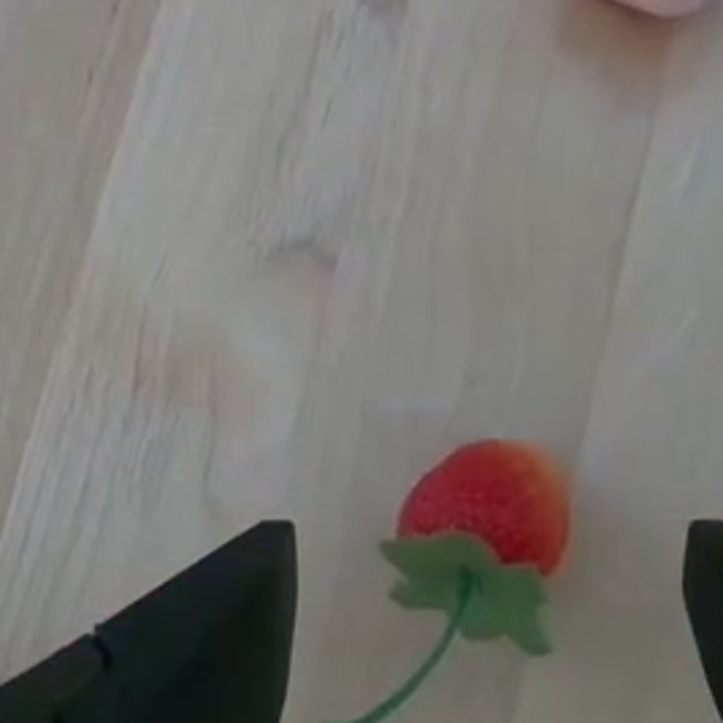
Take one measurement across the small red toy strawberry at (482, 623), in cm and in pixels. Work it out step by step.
Real size ≈ 2.5 cm
Endpoints: (395, 592), (547, 647)
Apparent size = sqrt((547 - 395)^2 + (647 - 592)^2) = 162 px
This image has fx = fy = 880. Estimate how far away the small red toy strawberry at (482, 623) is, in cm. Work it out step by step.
Distance = focal length * real size / apparent size = 880 * 2.5 / 162 = 13.6 cm
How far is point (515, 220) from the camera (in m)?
0.146
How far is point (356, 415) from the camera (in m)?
0.146
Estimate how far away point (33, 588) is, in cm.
15.0
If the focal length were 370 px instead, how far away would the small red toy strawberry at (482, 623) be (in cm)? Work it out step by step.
Distance = focal length * real size / apparent size = 370 * 2.5 / 162 = 5.7 cm
